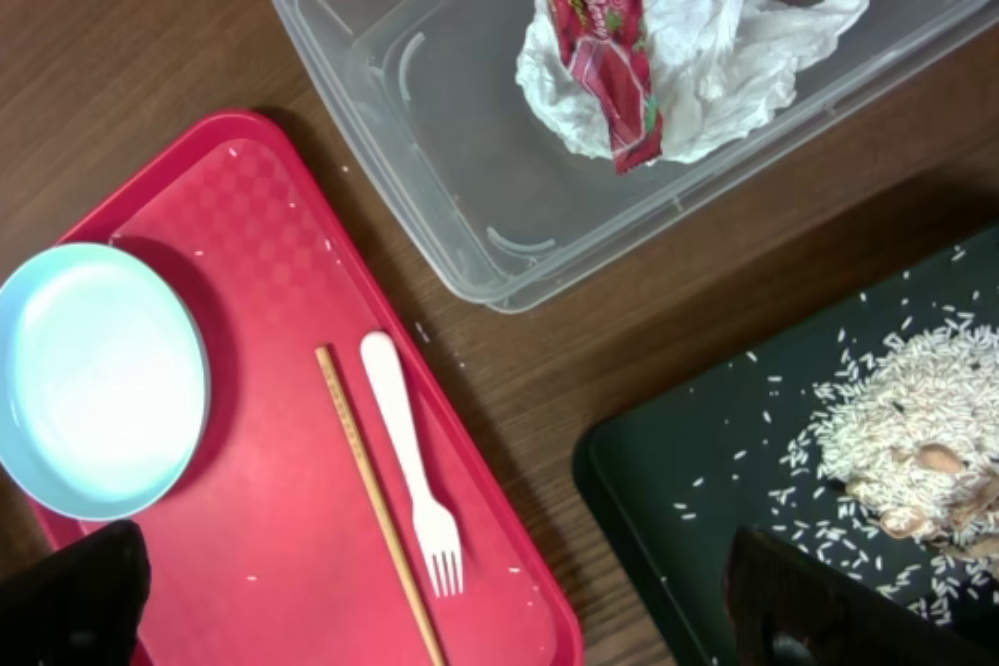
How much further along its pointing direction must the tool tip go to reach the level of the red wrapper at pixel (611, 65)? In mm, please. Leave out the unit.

248

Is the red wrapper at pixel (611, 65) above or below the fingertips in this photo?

above

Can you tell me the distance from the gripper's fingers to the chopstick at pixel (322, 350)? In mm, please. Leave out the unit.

287

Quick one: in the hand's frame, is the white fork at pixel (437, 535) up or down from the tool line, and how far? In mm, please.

down: 188

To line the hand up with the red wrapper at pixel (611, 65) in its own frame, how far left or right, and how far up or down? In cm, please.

right: 8.4, up: 6.8

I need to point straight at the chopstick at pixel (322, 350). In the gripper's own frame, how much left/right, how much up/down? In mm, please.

left: 71, down: 94

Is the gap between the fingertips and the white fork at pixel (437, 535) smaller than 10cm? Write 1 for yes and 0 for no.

0

